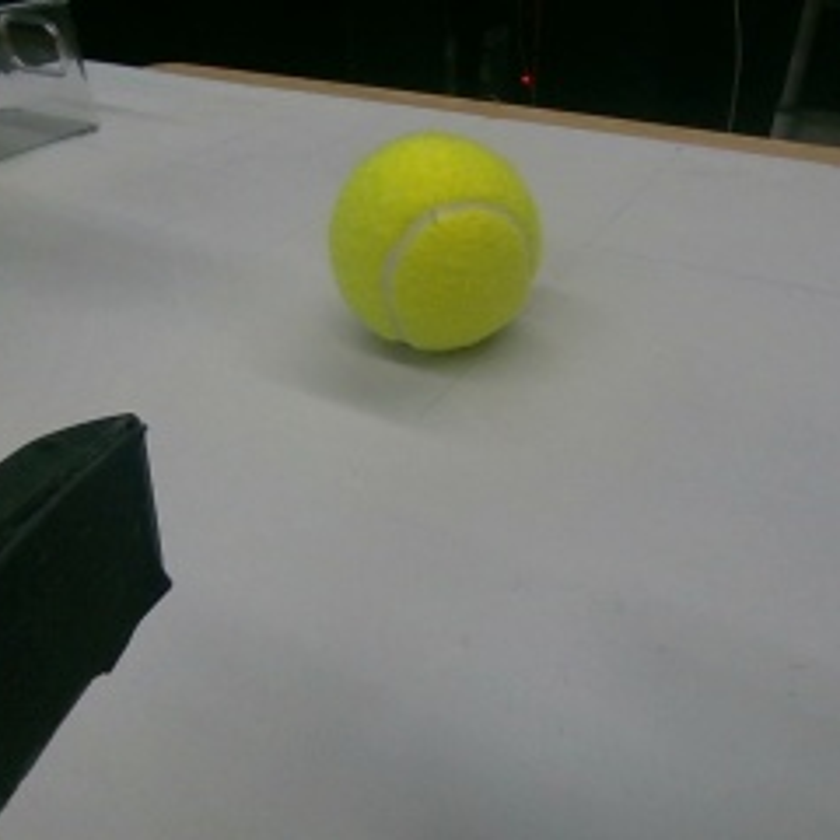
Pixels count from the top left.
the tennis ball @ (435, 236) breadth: 2.5 inches
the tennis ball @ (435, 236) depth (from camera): 8.3 inches
